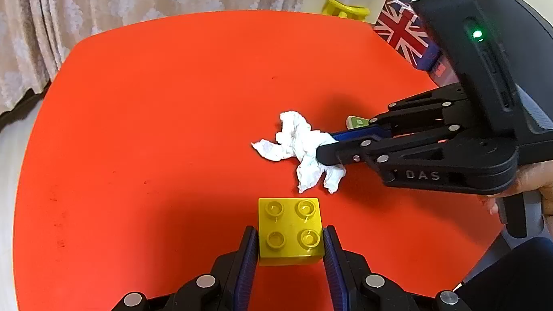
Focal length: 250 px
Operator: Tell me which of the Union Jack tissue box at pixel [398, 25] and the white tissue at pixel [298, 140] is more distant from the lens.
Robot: the Union Jack tissue box
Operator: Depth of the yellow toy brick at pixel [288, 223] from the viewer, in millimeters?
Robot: 119 mm
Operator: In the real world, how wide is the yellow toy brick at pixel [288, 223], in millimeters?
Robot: 30 mm
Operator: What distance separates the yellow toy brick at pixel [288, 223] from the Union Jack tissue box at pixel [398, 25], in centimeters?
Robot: 50.8 cm
